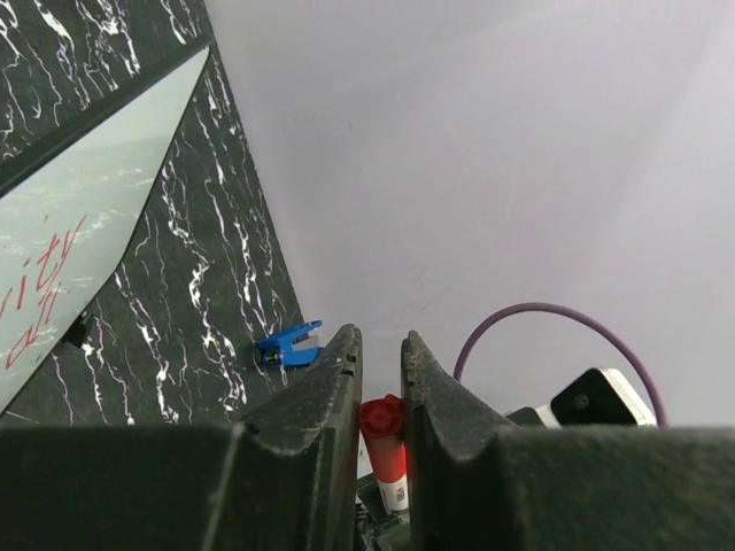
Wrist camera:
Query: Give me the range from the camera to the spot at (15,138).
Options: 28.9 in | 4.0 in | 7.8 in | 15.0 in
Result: 15.0 in
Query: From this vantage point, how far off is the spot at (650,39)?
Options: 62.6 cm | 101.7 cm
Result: 62.6 cm
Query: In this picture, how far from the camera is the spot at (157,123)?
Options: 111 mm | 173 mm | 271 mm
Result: 271 mm
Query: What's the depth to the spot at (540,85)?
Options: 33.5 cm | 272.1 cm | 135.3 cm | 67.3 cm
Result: 67.3 cm
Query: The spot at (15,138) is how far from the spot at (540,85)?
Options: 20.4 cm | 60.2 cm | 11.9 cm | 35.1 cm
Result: 60.2 cm
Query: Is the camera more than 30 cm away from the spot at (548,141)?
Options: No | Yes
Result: Yes
